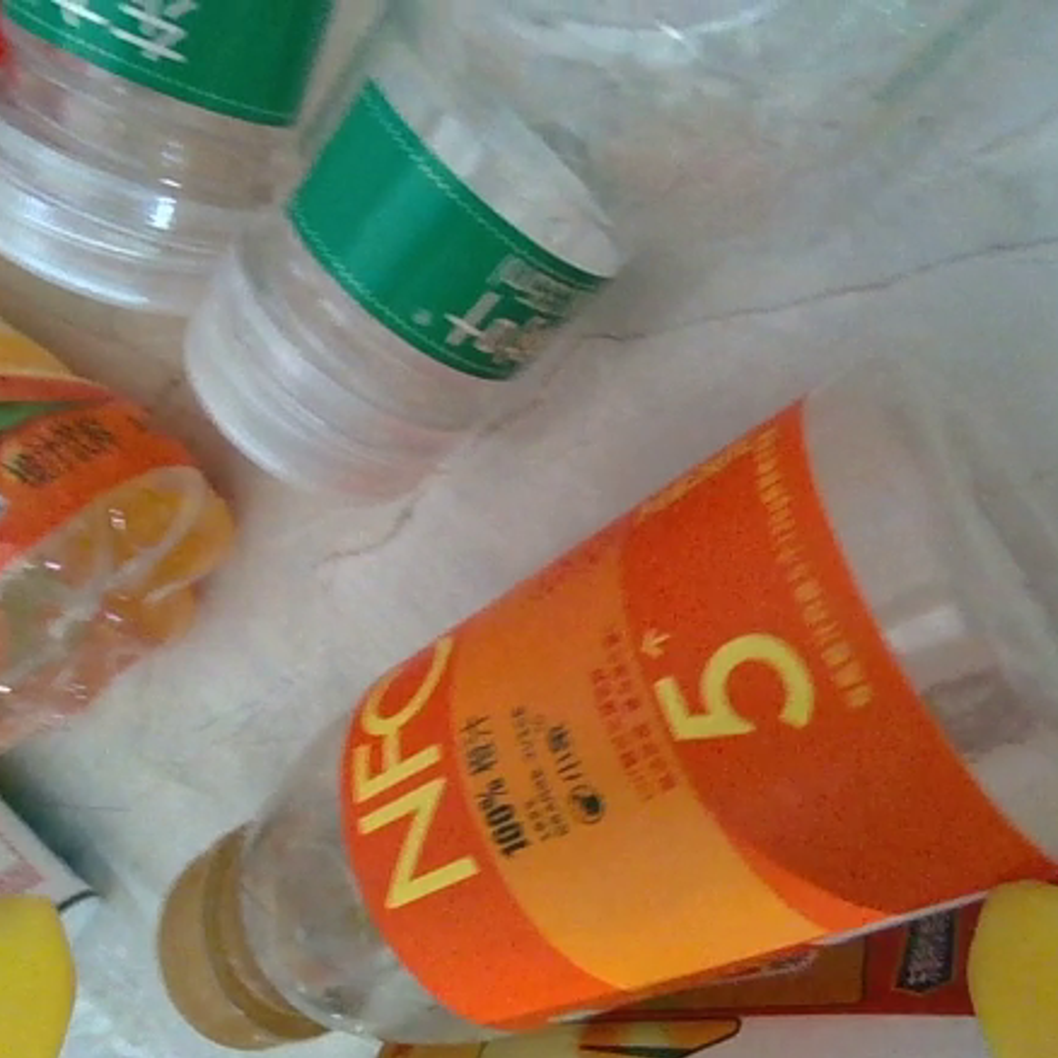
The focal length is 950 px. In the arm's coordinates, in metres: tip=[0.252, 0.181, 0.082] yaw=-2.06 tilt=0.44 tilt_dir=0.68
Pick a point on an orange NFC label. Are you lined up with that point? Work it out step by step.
Orange NFC label: pixel (684, 750)
Going straight down, the gripper lands at: (561, 876)
Offset right in the picture ~ 0.014 m
Offset up in the picture ~ 0.019 m
Picture right, in the arm's axes = (cos(yaw), sin(yaw)) = (cos(-2.06), sin(-2.06)) = (-0.470, -0.883)
Picture up, in the arm's axes = (-sin(yaw), cos(yaw)) = (0.883, -0.470)
Move = offset right * picture right + offset up * picture up = 0.014 * (-0.470, -0.883) + 0.019 * (0.883, -0.470) = (0.010, -0.021) m
New position = tip + move = (0.252, 0.181) + (0.010, -0.021) = (0.262, 0.160) m
Length of the move = sqrt(0.010**2 + (-0.021)**2) = 0.023 m
Lined up (within 0.02 m)? 0.023 >= 0.02, so no
